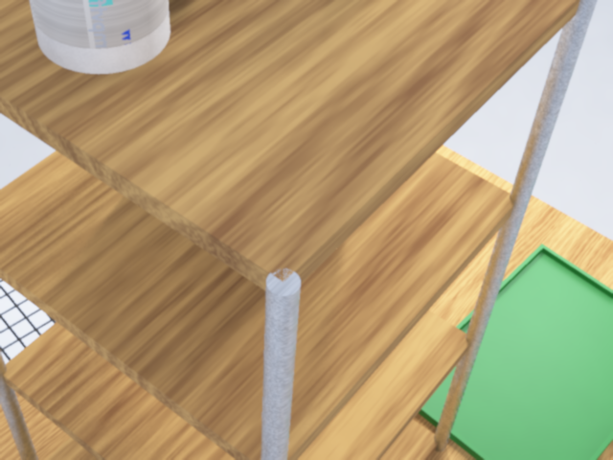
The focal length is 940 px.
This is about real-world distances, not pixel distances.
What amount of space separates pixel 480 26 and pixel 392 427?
33.9 centimetres

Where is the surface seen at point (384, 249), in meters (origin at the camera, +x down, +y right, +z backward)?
(0.013, 0.050, -0.604)

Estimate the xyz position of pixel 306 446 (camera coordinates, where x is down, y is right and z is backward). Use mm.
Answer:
(120, 0, -521)

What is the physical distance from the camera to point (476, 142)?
92.12 inches

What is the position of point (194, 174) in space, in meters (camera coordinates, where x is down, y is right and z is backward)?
(-0.024, -0.048, -0.407)

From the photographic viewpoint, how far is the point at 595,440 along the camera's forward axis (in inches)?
35.91

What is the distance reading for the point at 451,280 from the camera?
600mm

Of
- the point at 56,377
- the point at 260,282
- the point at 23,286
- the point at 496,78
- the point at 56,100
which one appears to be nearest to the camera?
the point at 260,282

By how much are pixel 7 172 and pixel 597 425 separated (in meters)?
1.64

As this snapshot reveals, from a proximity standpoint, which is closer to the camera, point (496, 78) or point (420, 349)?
point (496, 78)

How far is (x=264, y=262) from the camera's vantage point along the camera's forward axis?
0.38 m

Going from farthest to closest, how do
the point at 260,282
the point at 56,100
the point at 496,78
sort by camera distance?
the point at 496,78, the point at 56,100, the point at 260,282

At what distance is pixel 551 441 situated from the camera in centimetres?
90.9

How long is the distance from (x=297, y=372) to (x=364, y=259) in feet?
0.31

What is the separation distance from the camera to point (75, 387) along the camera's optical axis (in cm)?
71.8

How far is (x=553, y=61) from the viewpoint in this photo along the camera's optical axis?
1.805ft

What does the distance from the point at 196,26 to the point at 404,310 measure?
0.21m

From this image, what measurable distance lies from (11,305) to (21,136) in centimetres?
139.6

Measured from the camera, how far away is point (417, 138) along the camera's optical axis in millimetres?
429

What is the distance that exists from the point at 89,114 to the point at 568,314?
0.71 metres

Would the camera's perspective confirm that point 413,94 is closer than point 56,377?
Yes

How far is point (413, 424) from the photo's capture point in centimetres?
90.2

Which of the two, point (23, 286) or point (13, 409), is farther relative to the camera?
point (13, 409)
